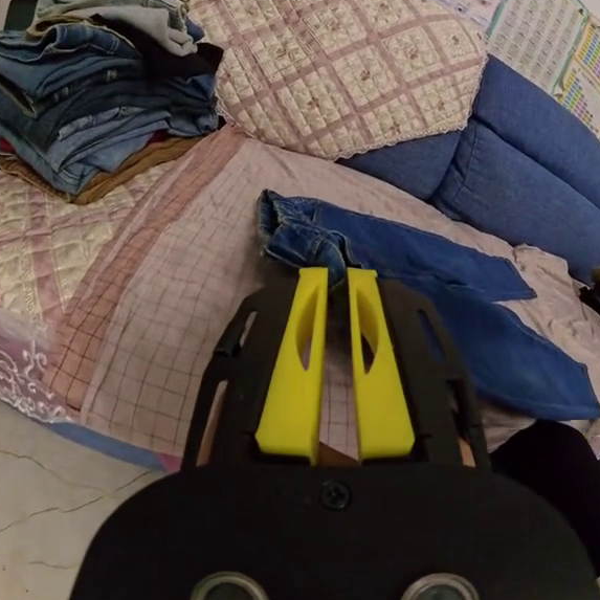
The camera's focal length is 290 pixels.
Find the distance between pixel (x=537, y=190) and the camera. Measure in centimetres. approximately 107.8 centimetres
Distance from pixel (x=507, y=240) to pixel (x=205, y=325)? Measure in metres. approximately 1.468 metres
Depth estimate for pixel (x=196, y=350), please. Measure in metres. approximately 0.388 metres
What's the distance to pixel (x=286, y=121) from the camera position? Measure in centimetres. approximately 96.6 centimetres
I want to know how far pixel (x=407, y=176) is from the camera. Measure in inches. approximately 43.8 inches
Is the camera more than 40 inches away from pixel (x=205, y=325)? no
